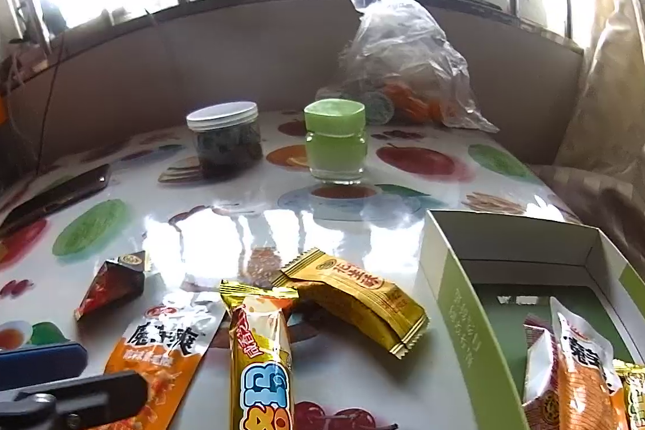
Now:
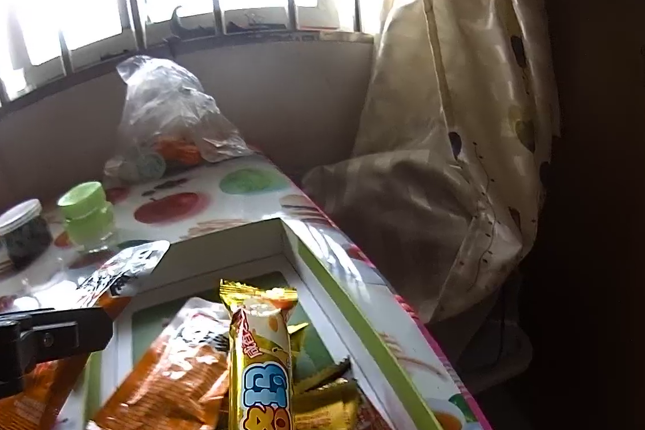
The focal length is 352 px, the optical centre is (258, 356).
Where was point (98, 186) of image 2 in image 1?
[360, 107]
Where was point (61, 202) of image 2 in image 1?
[310, 110]
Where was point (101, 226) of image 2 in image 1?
[357, 155]
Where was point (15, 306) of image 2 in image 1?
[230, 222]
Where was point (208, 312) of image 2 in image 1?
[572, 322]
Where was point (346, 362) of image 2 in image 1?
out of view
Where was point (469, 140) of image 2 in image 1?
out of view
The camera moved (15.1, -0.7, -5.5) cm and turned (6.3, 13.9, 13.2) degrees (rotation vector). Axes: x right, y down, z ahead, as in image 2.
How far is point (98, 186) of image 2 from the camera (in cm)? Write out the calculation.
Match in image 1: (360, 107)
Lens distortion: too large to triangulate
Estimated depth ≈ 31.4 cm
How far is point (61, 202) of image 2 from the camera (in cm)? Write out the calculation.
Match in image 1: (310, 110)
Lens distortion: too large to triangulate
Estimated depth ≈ 30.9 cm
